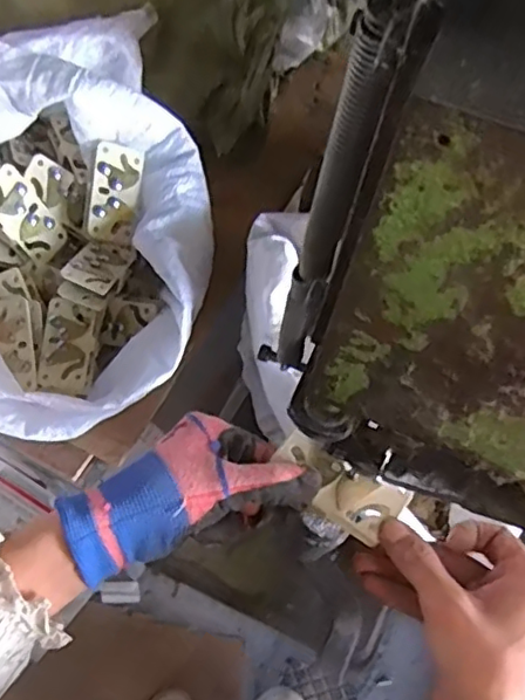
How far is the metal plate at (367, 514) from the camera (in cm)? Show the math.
Opposite edges: (337, 476), (398, 517)
Real size ≈ 4.2 cm
Size in the image = √((398 - 337)² + (517 - 476)²) = 73 px
Focal length ≈ 670 px
Distance from the camera = focal length × real size / size in the image = 670 × 4.2 / 73 = 38.5 cm
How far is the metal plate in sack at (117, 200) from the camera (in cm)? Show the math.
Opposite edges: (121, 145), (107, 242)
Real size ≈ 8.3 cm
Size in the image = √((121 - 107)² + (242 - 145)²) = 98 px
Distance from the camera = focal length × real size / size in the image = 670 × 8.3 / 98 = 56.7 cm
